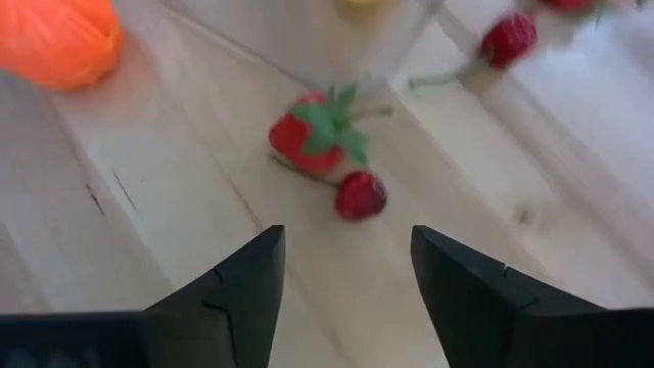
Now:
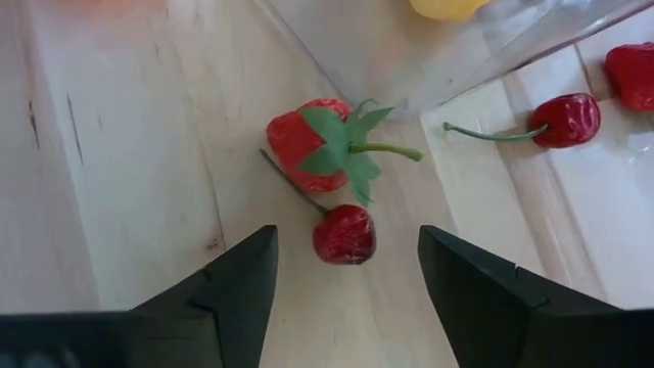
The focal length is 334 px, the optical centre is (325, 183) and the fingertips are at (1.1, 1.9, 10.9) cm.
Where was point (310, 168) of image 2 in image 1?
[310, 151]
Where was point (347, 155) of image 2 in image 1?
[336, 131]
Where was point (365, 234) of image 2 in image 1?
[374, 189]
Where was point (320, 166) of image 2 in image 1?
[317, 146]
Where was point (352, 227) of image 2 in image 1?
[362, 188]
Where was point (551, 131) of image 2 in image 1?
[499, 52]
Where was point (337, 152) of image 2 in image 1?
[327, 131]
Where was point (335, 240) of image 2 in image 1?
[351, 202]
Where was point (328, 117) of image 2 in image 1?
[310, 107]
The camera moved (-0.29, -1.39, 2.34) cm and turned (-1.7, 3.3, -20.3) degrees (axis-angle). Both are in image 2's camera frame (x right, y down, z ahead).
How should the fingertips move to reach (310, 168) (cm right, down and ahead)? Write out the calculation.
Match in image 1: (310, 151)
Lens distortion: small
Without the rotation = (310, 151) rotated by (1.7, -3.3, 20.3) degrees = (305, 134)
Disparity in y = 134 - 168 = -34 px
Pixels from centre = 134 - 183 = -49 px
Depth = (focal length * move down - pixels from centre * move ahead) / disparity = (334 * (-1.39) - (-49) * 2.34) / (-34) = (-464.26 - (-114.66)) / (-34) = -349.6 / (-34) = 10.3 cm
Right of the camera = (x - centre x) * depth / focal length = (310 - 325) * 10.3 / 334 = -0.5 cm
Down from the camera = (y - centre y) * depth / focal length = (168 - 183) * 10.3 / 334 = -0.5 cm
Offset = (right, down, depth) - fingertips = (-0.5, -0.5, 10.3) - (1.1, 1.9, 10.9) = (-1.6, -2.4, -0.6) cm
Between the fingers? no
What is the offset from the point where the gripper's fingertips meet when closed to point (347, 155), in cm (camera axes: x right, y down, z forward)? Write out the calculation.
Match in image 1: (336, 131)
Lens distortion: small
Without the rotation = (336, 131) rotated by (1.7, -3.3, 20.3) degrees = (336, 125)
Disparity in y = 125 - 155 = -30 px
Pixels from centre = 125 - 183 = -58 px
Depth = (focal length * move down - pixels from centre * move ahead) / disparity = (334 * (-1.39) - (-58) * 2.34) / (-30) = (-464.26 - (-135.72)) / (-30) = -328.54 / (-30) = 11.0 cm
Right of the camera = (x - centre x) * depth / focal length = (347 - 325) * 11.0 / 334 = 0.7 cm
Down from the camera = (y - centre y) * depth / focal length = (155 - 183) * 11.0 / 334 = -0.9 cm
Offset = (right, down, depth) - fingertips = (0.7, -0.9, 11.0) - (1.1, 1.9, 10.9) = (-0.4, -2.8, 0.1) cm
Between the fingers? no
